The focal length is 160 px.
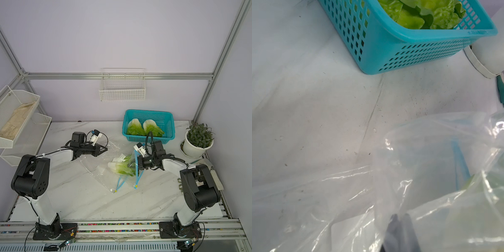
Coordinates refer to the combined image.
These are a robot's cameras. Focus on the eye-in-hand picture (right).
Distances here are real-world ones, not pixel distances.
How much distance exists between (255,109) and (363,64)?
0.433 feet

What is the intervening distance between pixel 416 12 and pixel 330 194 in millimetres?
229

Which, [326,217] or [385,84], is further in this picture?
[385,84]

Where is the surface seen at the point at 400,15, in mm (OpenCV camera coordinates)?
(30, -130, 209)

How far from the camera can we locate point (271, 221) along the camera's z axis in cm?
14.8

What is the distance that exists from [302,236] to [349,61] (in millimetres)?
209

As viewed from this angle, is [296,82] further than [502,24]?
No

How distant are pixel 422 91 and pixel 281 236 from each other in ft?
0.877

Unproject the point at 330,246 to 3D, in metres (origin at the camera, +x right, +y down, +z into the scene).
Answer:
(-0.042, 0.103, 0.155)

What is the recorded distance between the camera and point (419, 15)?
21.5 centimetres

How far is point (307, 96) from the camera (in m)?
0.206

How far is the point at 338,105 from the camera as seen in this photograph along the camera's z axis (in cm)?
21.7

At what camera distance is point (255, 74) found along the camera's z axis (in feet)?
0.635

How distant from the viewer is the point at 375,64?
22.8 centimetres

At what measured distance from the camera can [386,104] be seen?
0.251m

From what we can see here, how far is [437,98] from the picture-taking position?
311mm

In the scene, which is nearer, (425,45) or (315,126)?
(315,126)

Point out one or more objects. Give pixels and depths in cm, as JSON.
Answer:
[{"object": "teal basket", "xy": [425, 37], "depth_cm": 17.1}]
